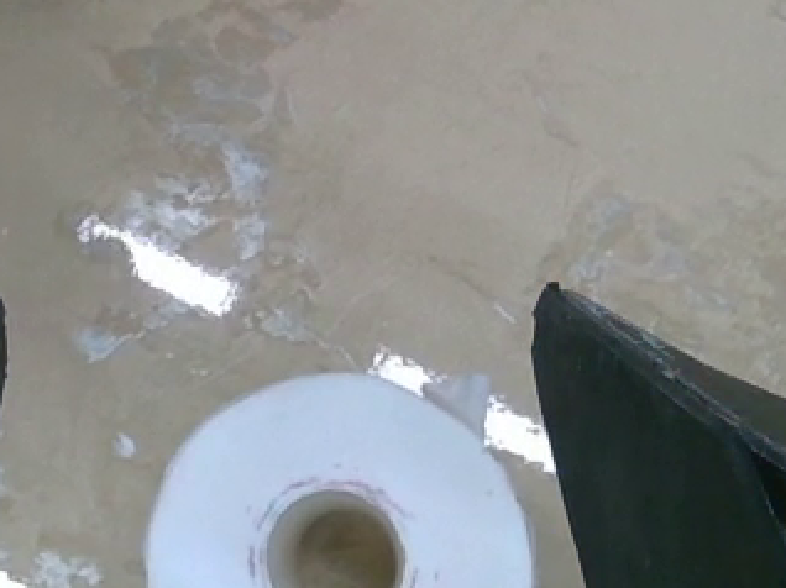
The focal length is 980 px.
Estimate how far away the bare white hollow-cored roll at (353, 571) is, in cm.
27.5
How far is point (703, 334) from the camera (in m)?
0.396
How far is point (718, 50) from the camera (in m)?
0.440
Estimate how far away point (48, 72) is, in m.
0.478
